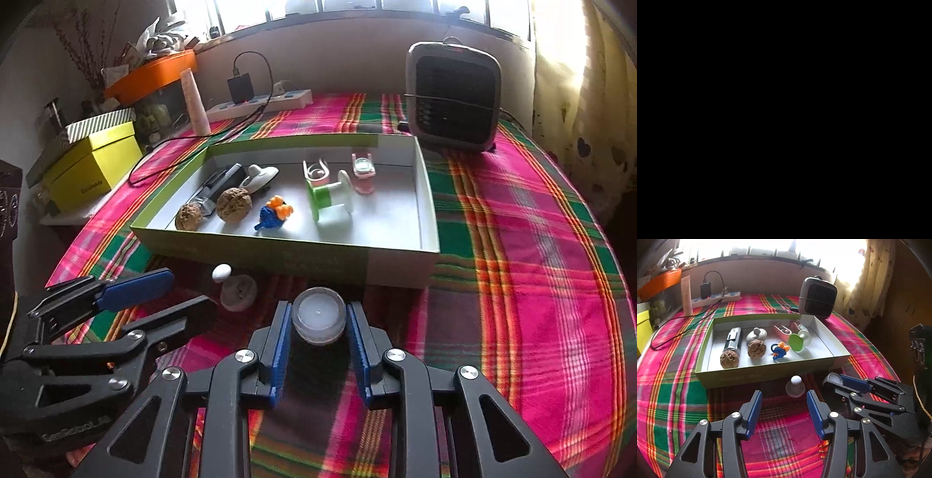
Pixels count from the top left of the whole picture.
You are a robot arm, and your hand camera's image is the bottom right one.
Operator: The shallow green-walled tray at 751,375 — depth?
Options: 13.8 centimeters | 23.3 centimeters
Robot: 13.8 centimeters
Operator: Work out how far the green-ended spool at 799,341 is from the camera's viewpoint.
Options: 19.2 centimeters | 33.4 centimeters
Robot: 19.2 centimeters
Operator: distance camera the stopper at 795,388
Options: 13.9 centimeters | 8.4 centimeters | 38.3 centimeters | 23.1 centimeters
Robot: 13.9 centimeters
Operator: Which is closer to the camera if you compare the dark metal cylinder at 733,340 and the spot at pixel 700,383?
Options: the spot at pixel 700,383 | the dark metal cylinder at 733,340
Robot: the spot at pixel 700,383
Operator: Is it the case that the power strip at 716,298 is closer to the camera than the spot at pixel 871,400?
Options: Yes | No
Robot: No
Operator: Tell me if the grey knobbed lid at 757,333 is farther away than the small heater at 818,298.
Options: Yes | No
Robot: No
